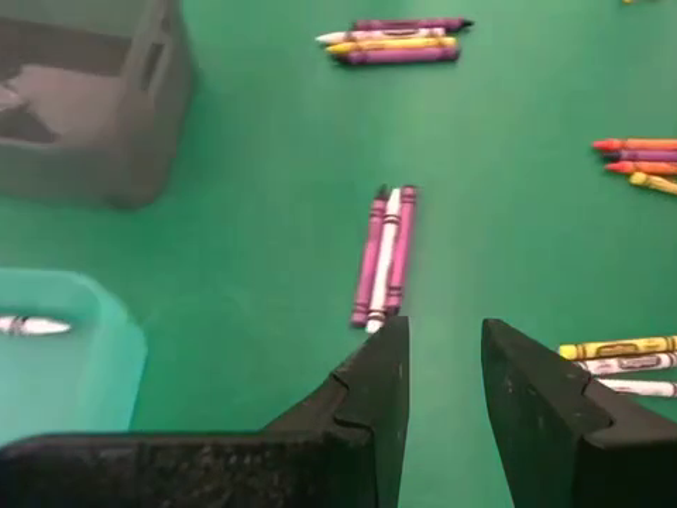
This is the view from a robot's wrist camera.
<question>If the image's left-right axis were reversed, which side of the red crayon at pixel (378, 205) would the yellow crayon at pixel (673, 343) be on: left or right?</question>
<answer>left</answer>
<question>To pass between the red crayon at pixel (378, 205) and the orange-red crayon at pixel (607, 146) without going around either, which side of the red crayon at pixel (378, 205) should the fingers skim past, left or right?</question>
<answer>right</answer>
<question>If the photo were read like a map with north at the top, which of the yellow crayon at pixel (673, 343) or the red crayon at pixel (378, 205) would be further south?</question>
<answer>the yellow crayon</answer>
<question>In pixel coordinates where y counts downward from the top row, which of the yellow crayon at pixel (673, 343) or the orange-red crayon at pixel (607, 146) has the larger y value?</question>
<answer>the yellow crayon</answer>
